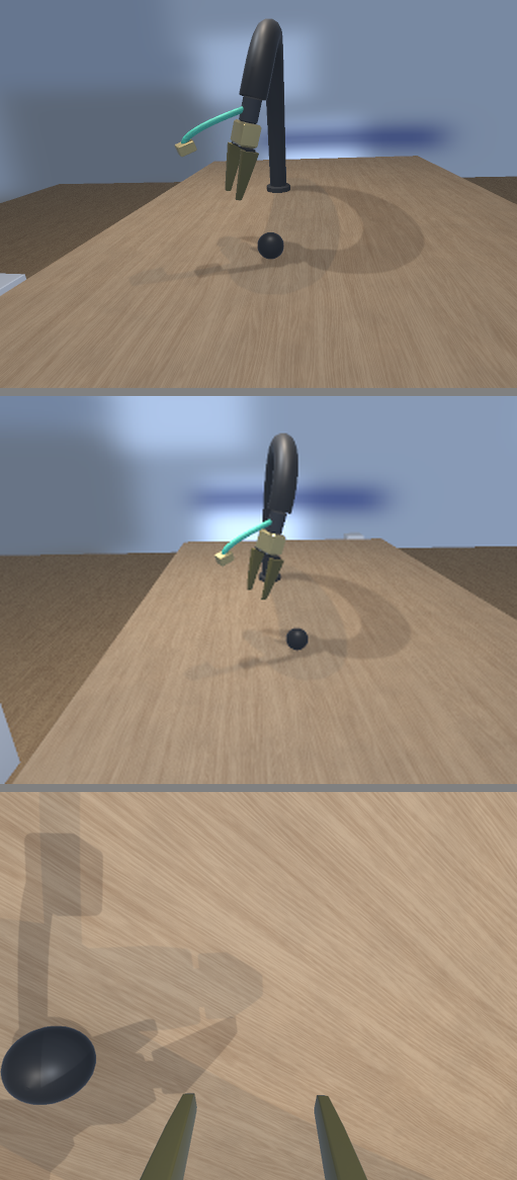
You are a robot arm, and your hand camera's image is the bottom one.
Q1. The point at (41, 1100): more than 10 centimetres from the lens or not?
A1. yes

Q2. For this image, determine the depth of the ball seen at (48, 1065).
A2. approx. 18.2 centimetres

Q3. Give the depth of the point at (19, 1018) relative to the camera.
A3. approx. 22.0 centimetres

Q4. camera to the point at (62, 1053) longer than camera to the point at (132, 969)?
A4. no

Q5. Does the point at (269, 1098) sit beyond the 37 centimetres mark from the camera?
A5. no

